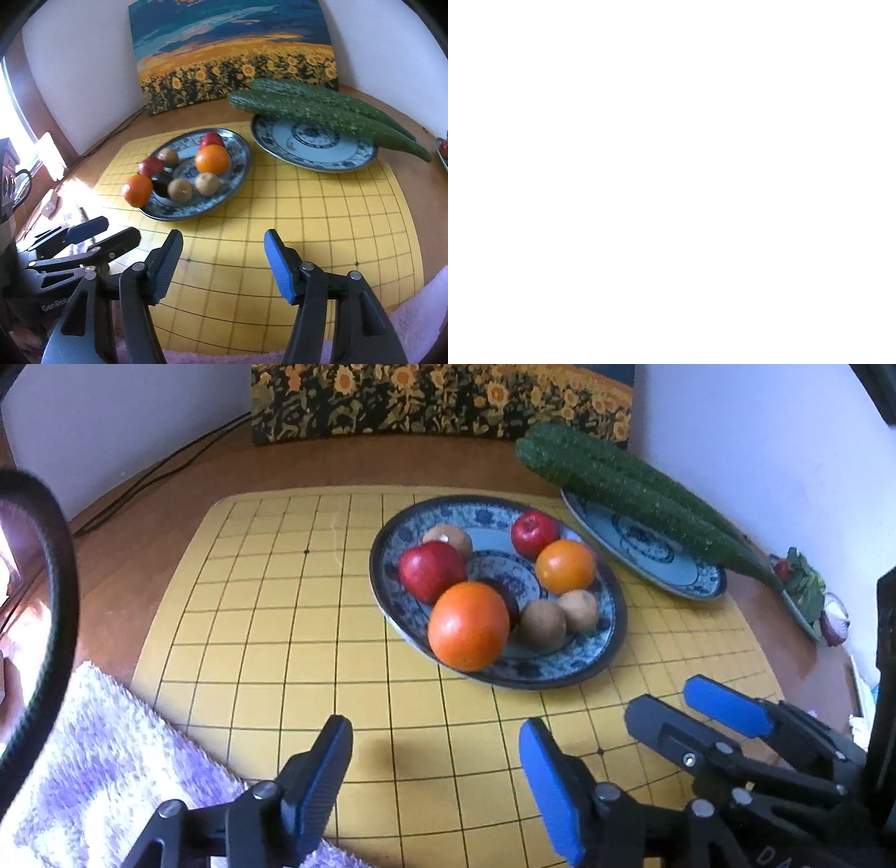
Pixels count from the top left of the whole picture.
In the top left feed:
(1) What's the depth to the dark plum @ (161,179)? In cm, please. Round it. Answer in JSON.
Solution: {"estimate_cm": 17}
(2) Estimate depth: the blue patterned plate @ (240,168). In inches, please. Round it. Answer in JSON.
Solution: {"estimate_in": 7}
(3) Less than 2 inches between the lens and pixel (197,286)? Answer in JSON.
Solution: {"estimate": false}
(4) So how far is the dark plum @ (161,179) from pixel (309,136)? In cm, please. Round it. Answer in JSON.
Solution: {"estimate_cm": 19}
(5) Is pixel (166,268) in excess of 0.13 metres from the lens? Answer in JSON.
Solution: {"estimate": false}
